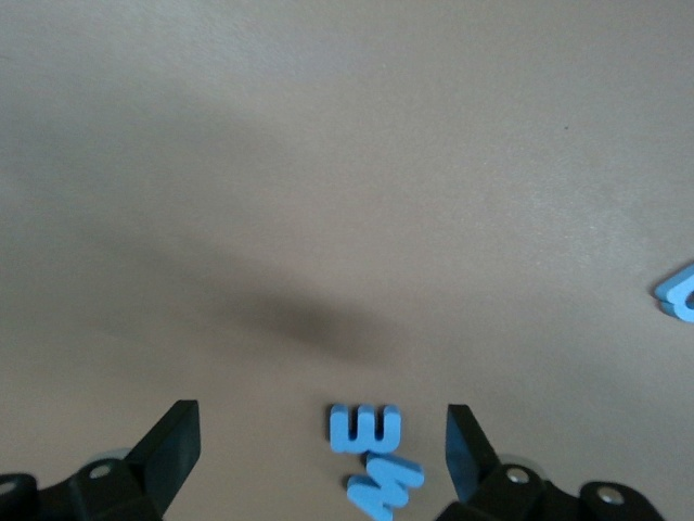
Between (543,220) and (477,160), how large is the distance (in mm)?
44

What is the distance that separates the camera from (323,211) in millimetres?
202

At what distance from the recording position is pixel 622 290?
0.678 ft

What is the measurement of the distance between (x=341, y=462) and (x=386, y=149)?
0.169m

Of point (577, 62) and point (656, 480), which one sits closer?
point (577, 62)

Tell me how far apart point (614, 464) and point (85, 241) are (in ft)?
0.991

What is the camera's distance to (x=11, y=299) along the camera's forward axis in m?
0.215

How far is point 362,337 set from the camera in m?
0.215

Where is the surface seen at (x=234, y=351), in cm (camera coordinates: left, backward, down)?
(6.0, -21.9, 4.5)

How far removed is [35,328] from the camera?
0.718 ft

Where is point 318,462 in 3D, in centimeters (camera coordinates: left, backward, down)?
(1.8, -23.2, 11.0)

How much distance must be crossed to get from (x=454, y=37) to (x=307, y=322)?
5.88 inches

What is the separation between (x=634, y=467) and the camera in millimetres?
228

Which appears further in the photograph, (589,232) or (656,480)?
(656,480)

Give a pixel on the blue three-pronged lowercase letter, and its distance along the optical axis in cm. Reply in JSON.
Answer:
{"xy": [364, 428], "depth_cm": 21.9}

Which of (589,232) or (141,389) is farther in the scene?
(141,389)

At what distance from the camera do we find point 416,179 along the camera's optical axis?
19.7 centimetres

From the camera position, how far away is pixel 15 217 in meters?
0.206
